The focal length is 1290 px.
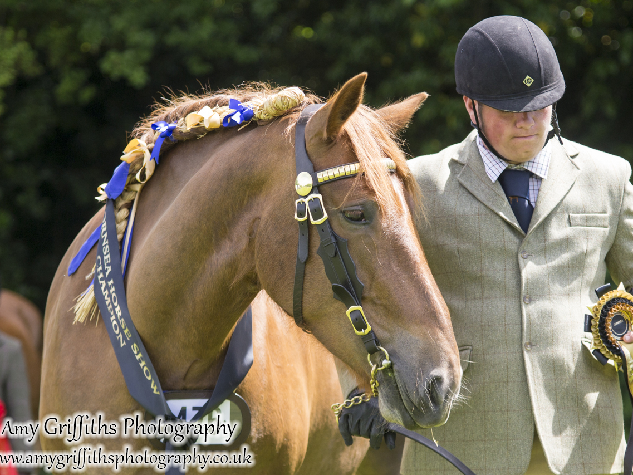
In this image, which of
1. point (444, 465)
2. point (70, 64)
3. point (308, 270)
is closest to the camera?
point (308, 270)

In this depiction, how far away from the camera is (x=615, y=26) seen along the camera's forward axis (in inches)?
511

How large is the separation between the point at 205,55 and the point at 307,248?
1140 cm

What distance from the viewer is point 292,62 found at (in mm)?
15833

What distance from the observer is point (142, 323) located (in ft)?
14.0

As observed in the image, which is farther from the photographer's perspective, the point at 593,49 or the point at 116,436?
the point at 593,49

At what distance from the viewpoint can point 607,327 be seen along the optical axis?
4.14 meters

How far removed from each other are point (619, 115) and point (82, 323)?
32.4 feet

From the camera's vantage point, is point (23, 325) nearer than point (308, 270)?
No

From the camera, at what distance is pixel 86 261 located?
16.1 ft

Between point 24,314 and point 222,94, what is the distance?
9824 mm

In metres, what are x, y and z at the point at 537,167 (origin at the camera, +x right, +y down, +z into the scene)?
(0.77, -0.24, 4.46)

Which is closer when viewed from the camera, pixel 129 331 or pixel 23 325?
pixel 129 331

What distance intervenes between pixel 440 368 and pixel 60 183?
13.7m

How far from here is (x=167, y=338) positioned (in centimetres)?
425

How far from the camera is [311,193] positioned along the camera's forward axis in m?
3.69

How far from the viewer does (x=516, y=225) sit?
169 inches

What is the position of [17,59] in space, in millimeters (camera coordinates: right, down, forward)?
(-3355, -1993, 14480)

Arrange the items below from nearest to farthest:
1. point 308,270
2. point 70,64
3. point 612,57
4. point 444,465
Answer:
point 308,270
point 444,465
point 612,57
point 70,64

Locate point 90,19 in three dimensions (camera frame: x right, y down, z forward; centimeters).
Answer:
(-248, -239, 1413)

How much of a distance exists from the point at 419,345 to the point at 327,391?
240cm

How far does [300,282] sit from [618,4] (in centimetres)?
990

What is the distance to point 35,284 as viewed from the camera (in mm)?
16311
